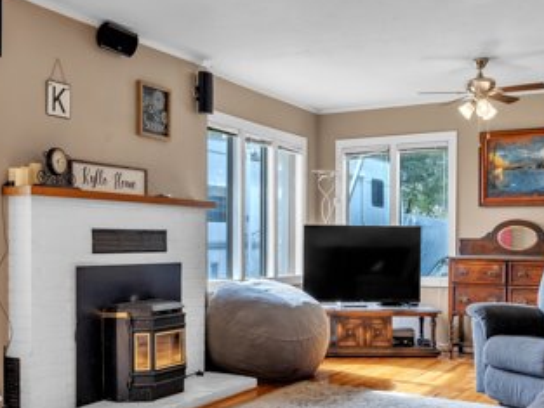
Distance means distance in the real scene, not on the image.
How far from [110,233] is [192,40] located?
1.54m

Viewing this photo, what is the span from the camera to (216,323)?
16.6 feet

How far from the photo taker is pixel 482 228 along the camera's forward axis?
646 cm

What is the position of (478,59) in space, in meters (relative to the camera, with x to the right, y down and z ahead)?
(1.55, -1.07, 5.18)

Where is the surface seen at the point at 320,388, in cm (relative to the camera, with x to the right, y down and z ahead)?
(35, 131, 474)

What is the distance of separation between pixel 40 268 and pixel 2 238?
0.27m

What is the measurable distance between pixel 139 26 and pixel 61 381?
234 cm

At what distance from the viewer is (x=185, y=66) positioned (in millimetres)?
5336

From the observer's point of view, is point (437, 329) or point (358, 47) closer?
point (358, 47)

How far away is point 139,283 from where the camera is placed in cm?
451

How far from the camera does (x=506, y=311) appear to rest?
4.23m

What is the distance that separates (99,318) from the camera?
13.8ft

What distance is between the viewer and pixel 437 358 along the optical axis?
601cm

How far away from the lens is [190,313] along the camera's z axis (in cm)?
490

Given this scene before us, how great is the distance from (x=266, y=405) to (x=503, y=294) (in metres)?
2.71

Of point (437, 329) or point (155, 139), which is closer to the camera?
point (155, 139)

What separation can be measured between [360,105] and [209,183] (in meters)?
2.10

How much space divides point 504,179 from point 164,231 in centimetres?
338

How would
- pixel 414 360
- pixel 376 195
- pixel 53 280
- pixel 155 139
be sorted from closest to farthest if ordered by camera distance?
pixel 53 280 → pixel 155 139 → pixel 414 360 → pixel 376 195

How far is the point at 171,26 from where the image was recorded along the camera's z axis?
4673 mm

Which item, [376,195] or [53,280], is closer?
[53,280]

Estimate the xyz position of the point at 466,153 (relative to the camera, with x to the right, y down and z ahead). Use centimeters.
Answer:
(189, -48, 661)

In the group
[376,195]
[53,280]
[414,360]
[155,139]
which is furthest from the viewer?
[376,195]
